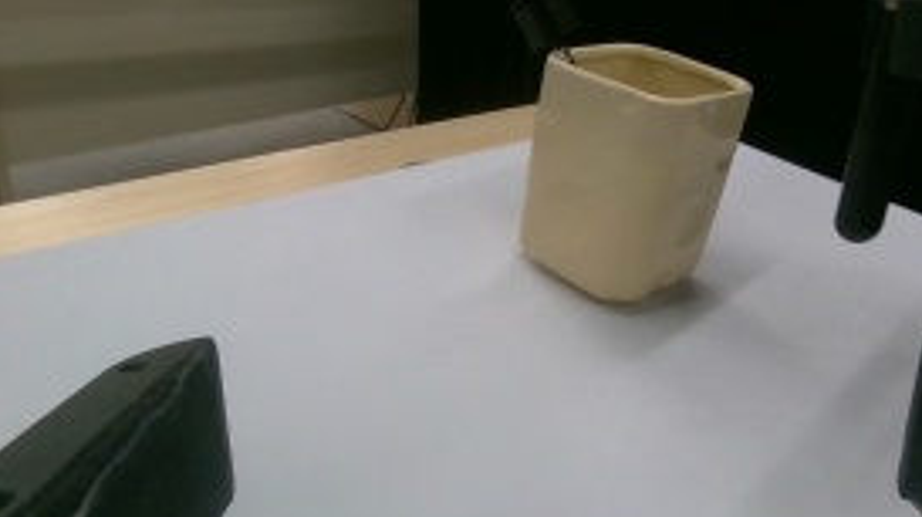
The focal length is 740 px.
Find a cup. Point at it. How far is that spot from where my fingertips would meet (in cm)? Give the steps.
Where the fingertips would meet: at (556, 367), depth ≈ 11.4 cm
Cup: at (639, 123), depth ≈ 31.7 cm
Forward = object depth - fingertip depth = 31.7 - 11.4 = 20.3 cm
Right of the fingertips ≈ 5.3 cm
Down from the fingertips ≈ -9.2 cm
Straight-line distance = sqrt(forward^2 + right^2 + down^2) = sqrt(20.3^2 + 5.3^2 + (-9.2)^2) = 22.9 cm
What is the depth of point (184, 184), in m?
0.47
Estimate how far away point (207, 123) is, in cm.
157.0
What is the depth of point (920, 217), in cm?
52.9
